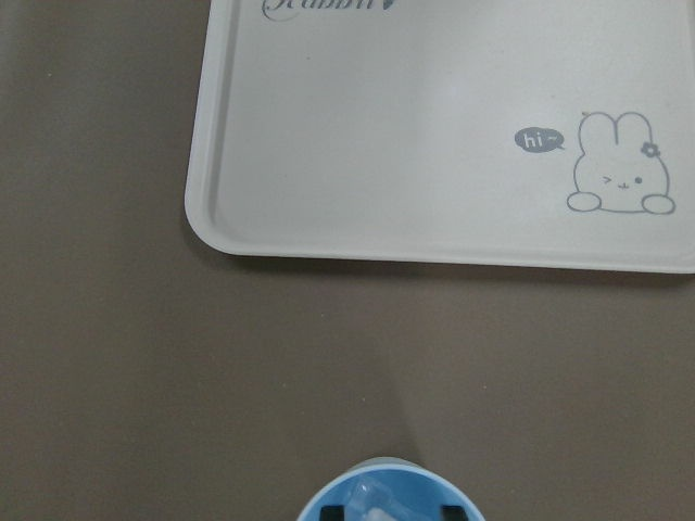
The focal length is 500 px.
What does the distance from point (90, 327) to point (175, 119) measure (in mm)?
133

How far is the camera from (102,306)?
285mm

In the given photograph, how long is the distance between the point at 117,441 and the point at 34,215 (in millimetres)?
143

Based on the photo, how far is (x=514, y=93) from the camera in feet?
0.994

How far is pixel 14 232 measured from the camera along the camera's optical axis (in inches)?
11.73

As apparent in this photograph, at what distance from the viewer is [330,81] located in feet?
1.017

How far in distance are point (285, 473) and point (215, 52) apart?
251 mm

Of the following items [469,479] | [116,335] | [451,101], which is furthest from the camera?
[451,101]

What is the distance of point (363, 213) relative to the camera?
0.290 m

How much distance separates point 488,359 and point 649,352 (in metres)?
0.086

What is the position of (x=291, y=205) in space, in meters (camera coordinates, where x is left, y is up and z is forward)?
(0.033, 0.031, 0.293)

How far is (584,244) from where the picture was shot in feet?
0.919

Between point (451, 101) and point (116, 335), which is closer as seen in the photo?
point (116, 335)

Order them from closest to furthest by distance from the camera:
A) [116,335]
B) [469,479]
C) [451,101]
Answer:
1. [469,479]
2. [116,335]
3. [451,101]

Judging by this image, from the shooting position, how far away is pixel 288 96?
30.9 centimetres

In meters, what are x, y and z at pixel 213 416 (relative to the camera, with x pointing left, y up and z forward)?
(0.073, -0.084, 0.270)

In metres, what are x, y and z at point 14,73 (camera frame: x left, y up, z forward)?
(0.216, 0.120, 0.322)

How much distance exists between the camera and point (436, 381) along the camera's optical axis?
0.268 metres

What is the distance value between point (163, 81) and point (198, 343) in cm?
16.6

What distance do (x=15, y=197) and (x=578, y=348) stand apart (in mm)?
337

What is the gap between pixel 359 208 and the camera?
0.291 meters

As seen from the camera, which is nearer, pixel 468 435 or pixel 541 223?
pixel 468 435

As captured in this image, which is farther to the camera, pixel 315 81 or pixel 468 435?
pixel 315 81
